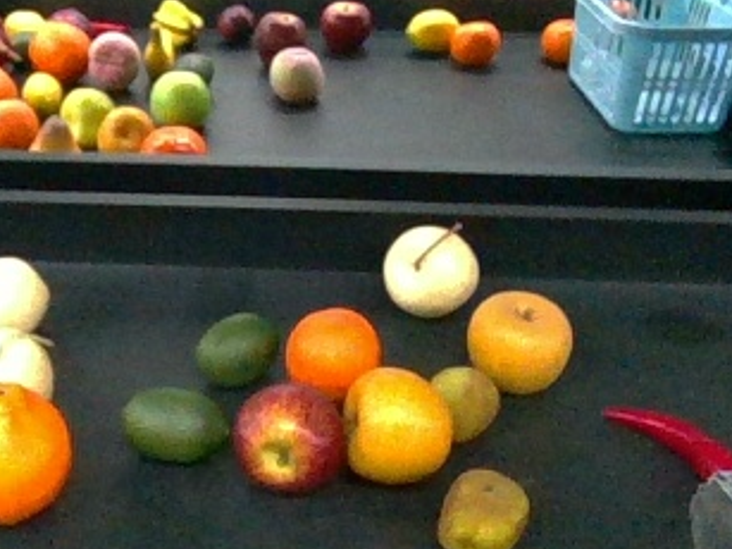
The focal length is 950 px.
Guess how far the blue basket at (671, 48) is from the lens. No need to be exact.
Approximately 1373 mm

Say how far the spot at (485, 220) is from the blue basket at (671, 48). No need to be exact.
Approximately 547 mm

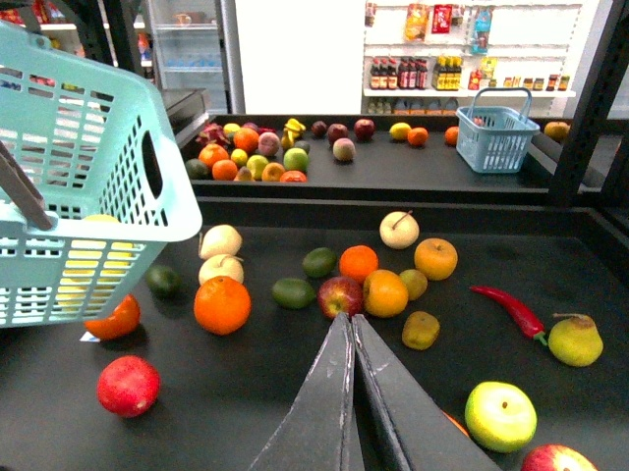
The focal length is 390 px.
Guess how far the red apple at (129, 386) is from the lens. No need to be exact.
Approximately 516 mm

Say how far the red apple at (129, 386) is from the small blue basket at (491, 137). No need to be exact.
Approximately 1252 mm

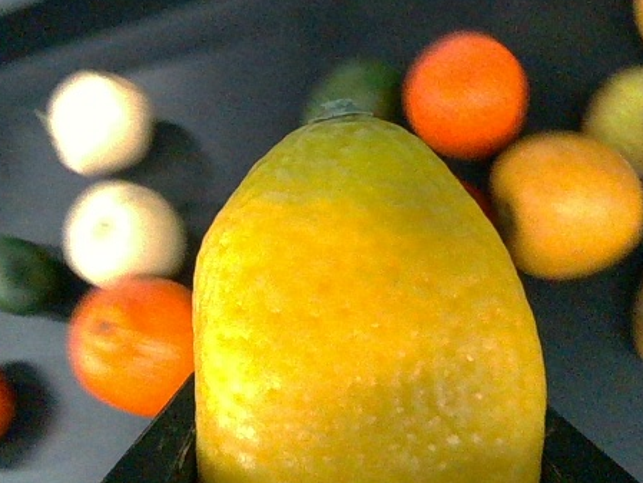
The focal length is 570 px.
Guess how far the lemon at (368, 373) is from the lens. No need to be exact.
Approximately 65 mm

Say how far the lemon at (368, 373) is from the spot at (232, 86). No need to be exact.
Approximately 473 mm

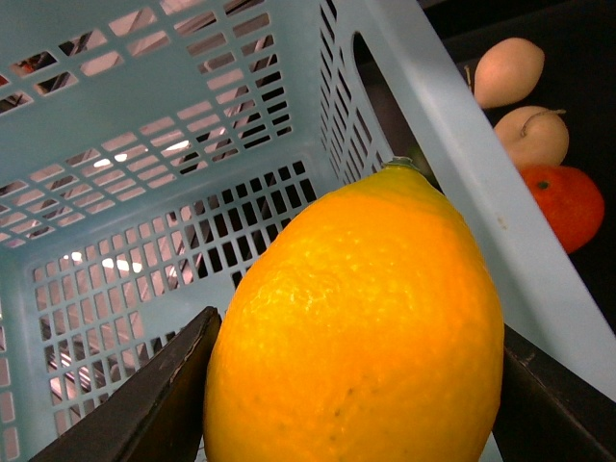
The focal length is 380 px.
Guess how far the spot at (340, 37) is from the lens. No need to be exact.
Approximately 194 mm

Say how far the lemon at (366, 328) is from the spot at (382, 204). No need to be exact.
Approximately 25 mm

